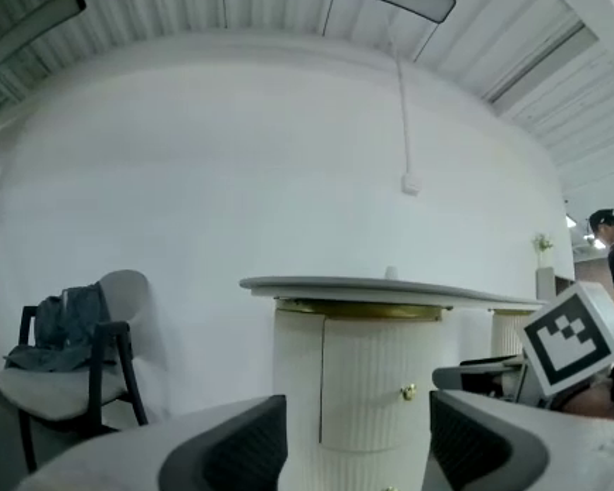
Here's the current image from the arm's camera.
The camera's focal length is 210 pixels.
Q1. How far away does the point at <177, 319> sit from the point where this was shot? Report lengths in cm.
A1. 74.7

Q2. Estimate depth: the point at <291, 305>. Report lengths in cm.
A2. 36.4

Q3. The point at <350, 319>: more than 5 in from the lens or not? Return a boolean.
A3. true

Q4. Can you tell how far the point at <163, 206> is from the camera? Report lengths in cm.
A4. 85.5

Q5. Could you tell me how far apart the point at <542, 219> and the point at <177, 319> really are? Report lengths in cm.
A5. 243.6

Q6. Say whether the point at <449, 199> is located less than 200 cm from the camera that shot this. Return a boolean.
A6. true

